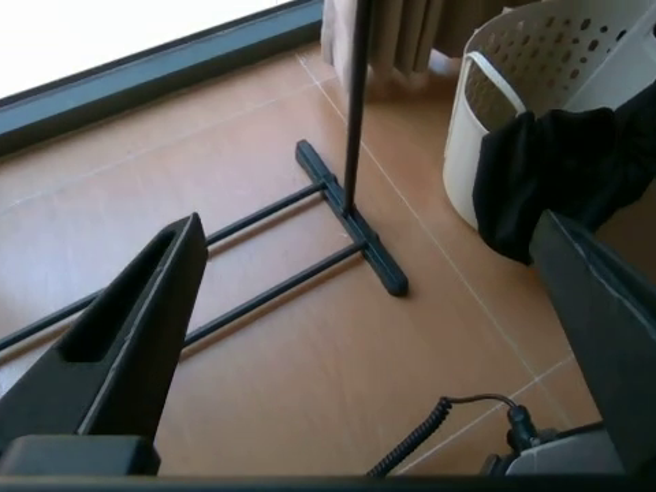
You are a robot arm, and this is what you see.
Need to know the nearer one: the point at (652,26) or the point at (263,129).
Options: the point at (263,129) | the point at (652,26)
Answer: the point at (652,26)
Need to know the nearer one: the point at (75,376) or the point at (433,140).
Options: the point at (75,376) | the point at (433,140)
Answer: the point at (75,376)
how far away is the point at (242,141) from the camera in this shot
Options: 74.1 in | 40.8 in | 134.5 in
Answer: 40.8 in
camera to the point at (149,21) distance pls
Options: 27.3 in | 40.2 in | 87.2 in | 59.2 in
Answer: 40.2 in
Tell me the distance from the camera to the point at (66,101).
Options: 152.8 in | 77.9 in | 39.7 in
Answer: 39.7 in
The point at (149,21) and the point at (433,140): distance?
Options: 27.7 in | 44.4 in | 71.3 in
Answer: 27.7 in
